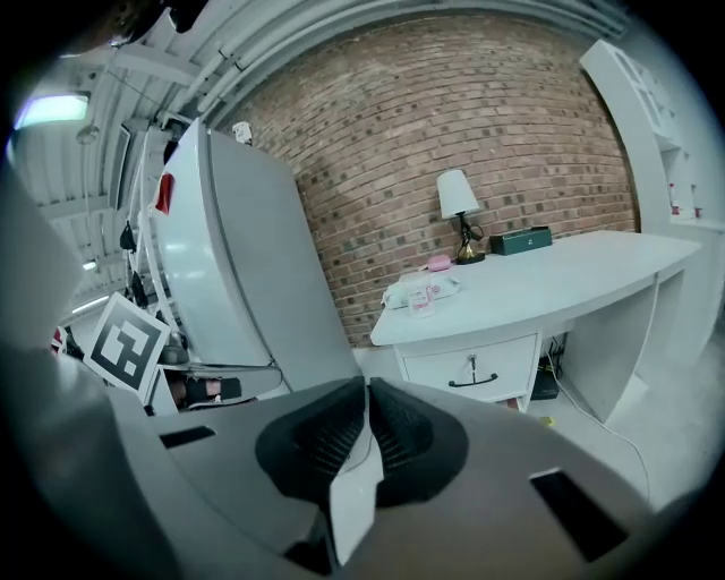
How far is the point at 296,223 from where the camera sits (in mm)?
783

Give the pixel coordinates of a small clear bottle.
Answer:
(421, 299)

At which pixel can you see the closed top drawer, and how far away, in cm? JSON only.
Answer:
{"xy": [472, 380], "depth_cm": 35.2}

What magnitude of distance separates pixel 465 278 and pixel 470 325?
0.996ft

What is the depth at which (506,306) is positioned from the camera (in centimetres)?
27.1

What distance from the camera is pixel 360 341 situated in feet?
3.577

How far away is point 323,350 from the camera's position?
2.550ft

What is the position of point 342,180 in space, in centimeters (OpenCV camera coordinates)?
(-12.0, -61.0, 83.0)

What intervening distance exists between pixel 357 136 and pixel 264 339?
105.8cm

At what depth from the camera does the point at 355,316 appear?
3.432ft

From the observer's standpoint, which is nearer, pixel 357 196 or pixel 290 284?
pixel 290 284

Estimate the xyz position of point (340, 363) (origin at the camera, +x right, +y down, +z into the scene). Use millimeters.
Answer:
(-133, 382, 889)

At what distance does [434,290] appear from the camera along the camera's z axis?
0.409 metres

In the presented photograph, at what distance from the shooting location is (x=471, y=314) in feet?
0.961

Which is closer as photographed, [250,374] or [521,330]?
[250,374]

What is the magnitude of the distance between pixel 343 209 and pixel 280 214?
0.343m

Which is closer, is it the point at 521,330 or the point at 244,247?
the point at 521,330

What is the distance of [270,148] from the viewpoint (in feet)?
2.841

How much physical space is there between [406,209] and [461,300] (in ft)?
2.019
